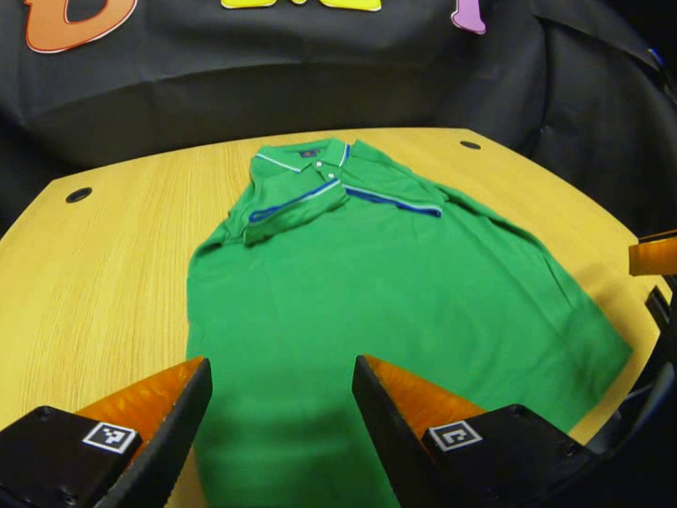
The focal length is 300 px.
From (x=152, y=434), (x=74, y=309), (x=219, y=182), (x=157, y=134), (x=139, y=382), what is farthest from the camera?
(x=157, y=134)

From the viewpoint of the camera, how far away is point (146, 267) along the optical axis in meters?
0.253

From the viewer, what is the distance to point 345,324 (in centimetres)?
22.5

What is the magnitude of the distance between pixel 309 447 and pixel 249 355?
0.087 m

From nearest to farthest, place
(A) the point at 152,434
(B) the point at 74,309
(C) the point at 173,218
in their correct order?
(A) the point at 152,434 → (B) the point at 74,309 → (C) the point at 173,218

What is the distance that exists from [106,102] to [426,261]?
2.052 ft

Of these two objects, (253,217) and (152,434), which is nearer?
(152,434)

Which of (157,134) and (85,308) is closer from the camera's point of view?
(85,308)

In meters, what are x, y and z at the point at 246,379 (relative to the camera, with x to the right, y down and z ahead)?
(-0.059, 0.099, 0.181)

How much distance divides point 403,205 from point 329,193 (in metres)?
0.092

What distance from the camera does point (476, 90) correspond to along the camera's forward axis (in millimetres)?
662

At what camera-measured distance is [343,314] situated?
9.16 inches

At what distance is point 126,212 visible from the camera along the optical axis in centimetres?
32.3

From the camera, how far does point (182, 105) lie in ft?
1.473

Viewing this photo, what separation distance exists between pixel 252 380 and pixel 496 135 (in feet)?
3.275

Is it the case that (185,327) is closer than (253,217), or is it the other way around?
(185,327)

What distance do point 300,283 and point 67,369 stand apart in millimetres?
228

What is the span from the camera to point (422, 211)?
35.7 centimetres

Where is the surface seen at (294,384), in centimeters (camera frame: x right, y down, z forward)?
(-2.6, 10.1, 18.2)

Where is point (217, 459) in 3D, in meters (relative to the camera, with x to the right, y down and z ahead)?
(-0.066, 0.146, 0.130)

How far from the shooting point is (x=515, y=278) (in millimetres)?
275

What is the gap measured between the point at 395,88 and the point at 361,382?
68.8cm

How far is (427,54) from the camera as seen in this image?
0.539m
